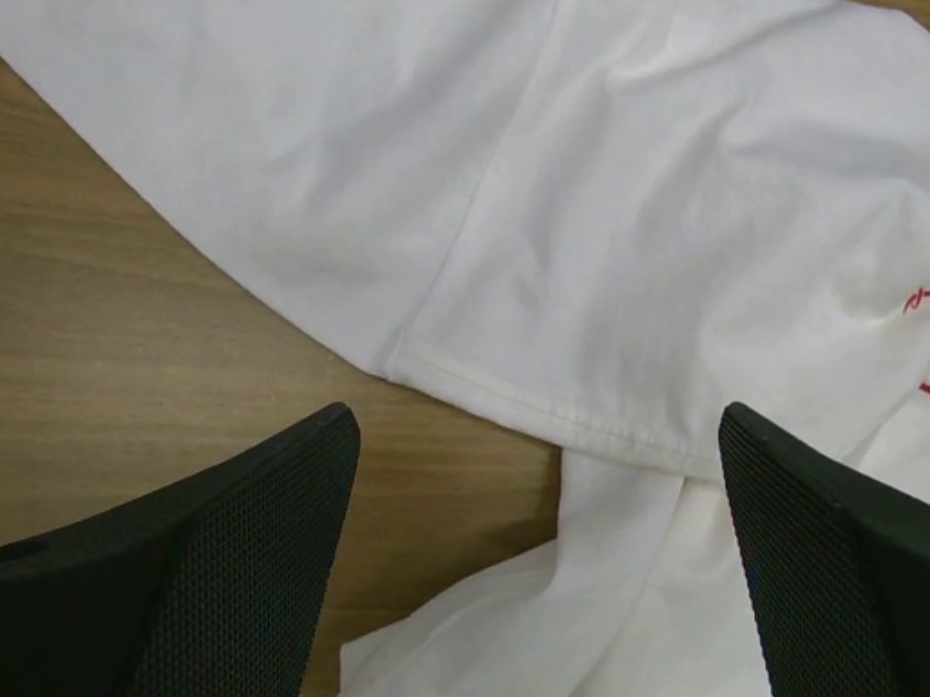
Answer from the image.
Question: Does the white cloth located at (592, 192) lie left or right of the jaws? Answer in a sentence.
Answer: Relative to my fingers, the white cloth is on my right.

Question: Tell me how much farther the gripper must advance to line up with the white cloth. Use centimetres. Answer in a sentence.
Answer: The axial distance from the jaws to the white cloth is 12.6 centimeters.

